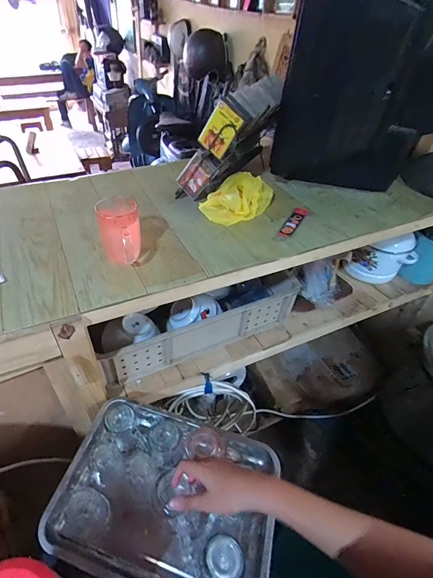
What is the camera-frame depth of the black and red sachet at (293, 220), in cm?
79.2
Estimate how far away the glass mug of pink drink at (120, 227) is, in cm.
62.6
